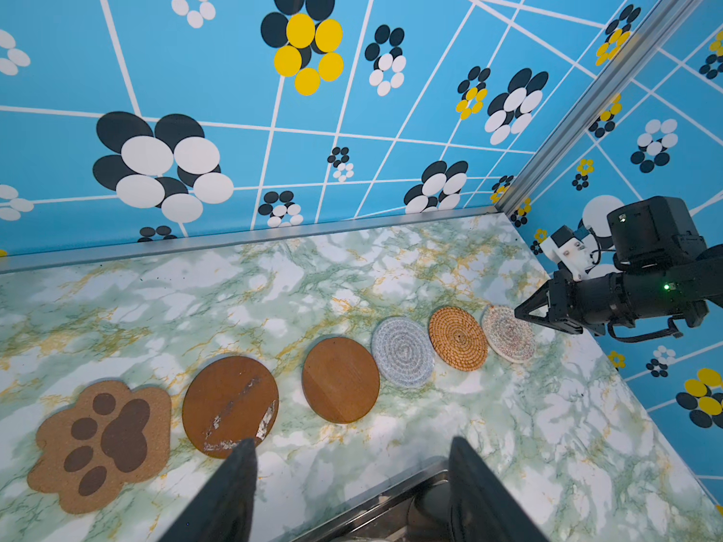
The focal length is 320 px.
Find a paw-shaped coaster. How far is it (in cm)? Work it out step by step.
Location: (104, 442)
Endpoints: (75, 401), (125, 483)
Apparent size = sqrt((125 - 75)^2 + (483 - 401)^2) = 96 px
True size: about 10.0 cm
Distance = focal length * true size / apparent size = 320 * 10.0 / 96 = 33.3 cm
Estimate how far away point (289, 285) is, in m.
0.512
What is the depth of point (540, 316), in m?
0.486
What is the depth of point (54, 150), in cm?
36.5
